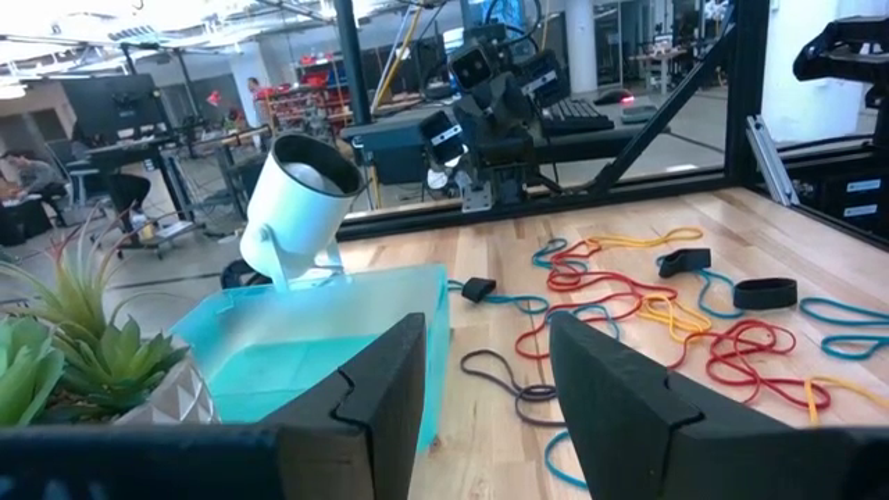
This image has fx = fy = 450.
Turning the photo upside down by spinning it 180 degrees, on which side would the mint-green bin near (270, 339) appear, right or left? right
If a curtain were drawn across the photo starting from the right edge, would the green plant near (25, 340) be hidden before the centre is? no
